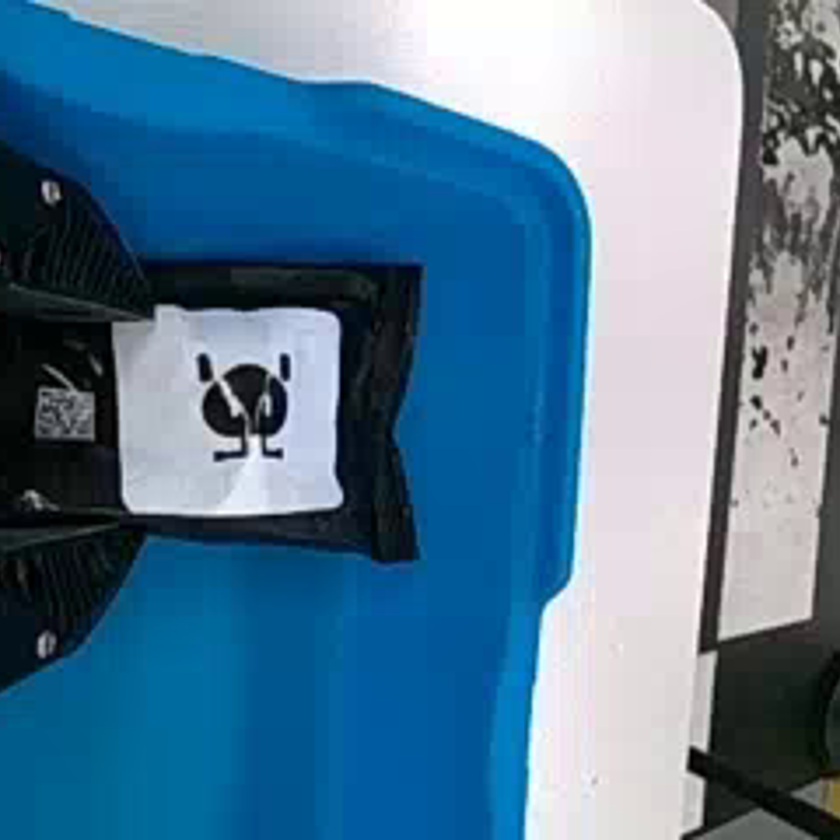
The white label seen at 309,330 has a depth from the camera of 8.4 in.
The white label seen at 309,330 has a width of 2.4 in.
